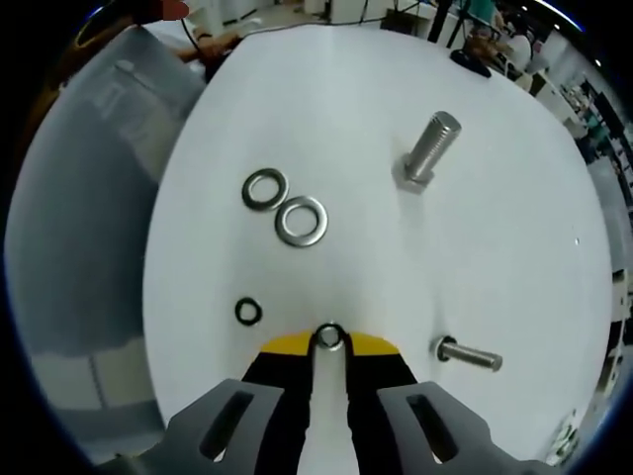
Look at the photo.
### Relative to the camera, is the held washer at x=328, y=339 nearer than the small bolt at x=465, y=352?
no

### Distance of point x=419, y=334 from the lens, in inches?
approx. 4.7 in

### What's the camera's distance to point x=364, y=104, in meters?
approx. 0.172 m

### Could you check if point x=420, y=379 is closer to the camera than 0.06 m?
no

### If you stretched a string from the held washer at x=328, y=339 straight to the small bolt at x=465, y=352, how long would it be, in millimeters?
approx. 82 mm

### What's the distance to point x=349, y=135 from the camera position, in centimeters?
approx. 15.9 cm

